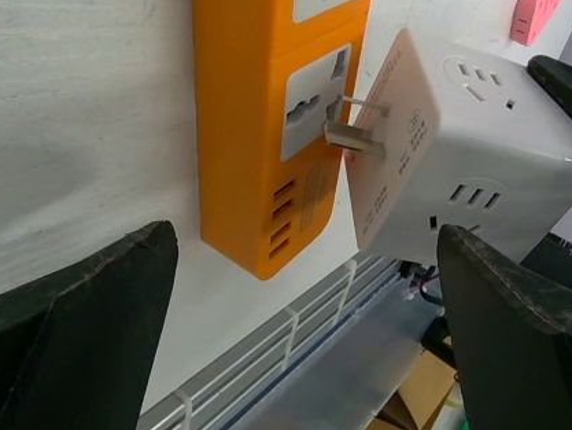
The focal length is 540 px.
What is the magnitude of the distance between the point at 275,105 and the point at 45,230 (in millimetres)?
75

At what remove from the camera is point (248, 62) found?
0.15m

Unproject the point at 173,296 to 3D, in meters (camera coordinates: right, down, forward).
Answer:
(-0.047, 0.034, 0.233)

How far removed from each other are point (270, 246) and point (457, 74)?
0.305ft

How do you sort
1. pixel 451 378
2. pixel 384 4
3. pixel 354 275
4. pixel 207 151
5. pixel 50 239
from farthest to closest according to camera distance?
pixel 451 378
pixel 354 275
pixel 384 4
pixel 207 151
pixel 50 239

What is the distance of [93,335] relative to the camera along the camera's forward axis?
103mm

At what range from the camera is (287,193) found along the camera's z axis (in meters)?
0.20

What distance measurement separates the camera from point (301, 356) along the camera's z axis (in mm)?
433

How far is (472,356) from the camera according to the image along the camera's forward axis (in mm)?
114

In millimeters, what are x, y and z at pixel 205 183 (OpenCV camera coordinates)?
(-29, -12, 200)

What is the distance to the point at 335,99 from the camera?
0.19m

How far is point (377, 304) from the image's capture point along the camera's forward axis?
55.0 cm

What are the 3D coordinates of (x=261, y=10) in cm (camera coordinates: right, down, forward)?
(-0.6, -5.3, 13.8)

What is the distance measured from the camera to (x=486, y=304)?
0.10m

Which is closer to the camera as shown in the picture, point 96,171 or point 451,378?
point 96,171

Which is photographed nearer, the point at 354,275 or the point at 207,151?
the point at 207,151

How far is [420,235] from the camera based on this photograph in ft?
0.57

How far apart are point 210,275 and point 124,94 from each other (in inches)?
4.45

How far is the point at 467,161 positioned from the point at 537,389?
8.5 centimetres

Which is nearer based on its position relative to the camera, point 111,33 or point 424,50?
point 111,33

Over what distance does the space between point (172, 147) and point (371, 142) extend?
0.07 m

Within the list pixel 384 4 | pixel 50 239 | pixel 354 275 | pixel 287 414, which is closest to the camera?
pixel 50 239

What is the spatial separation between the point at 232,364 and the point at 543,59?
244mm
